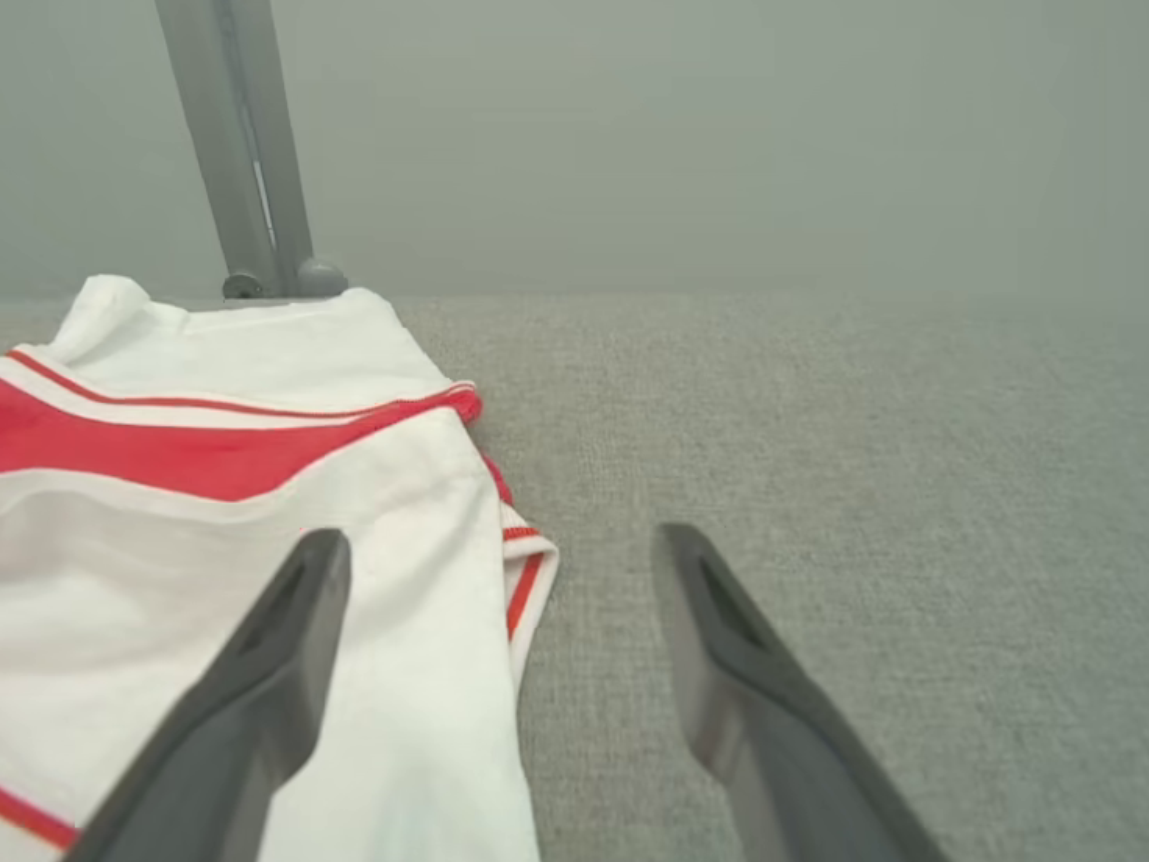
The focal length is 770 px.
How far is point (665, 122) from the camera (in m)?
0.49
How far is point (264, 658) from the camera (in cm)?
8.4
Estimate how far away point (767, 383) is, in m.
0.25
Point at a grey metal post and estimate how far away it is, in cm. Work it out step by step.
Location: (233, 102)
Endpoints: (186, 124), (286, 99)
Size in the image = √((286 - 186)² + (124 - 99)²) = 103 px
Actual size ≈ 7.1 cm
Depth = focal length · actual size / size in the image = 770 · 7.1 / 103 = 53.1 cm
